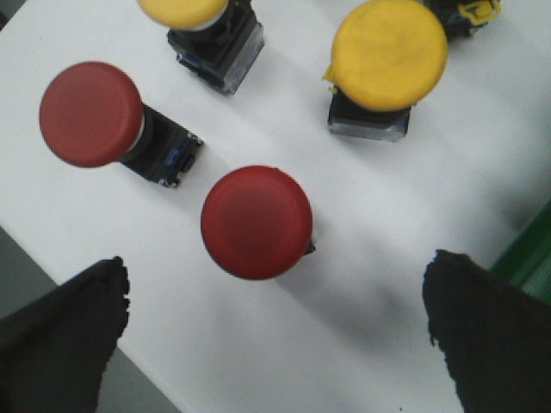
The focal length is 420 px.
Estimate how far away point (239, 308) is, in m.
0.21
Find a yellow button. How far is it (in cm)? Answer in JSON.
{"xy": [389, 53], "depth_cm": 14.0}
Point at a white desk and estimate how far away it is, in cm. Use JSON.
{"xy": [370, 284], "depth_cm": 20.4}
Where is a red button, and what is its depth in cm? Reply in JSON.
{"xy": [256, 221], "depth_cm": 13.9}
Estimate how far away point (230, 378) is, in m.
0.21
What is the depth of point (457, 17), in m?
0.18
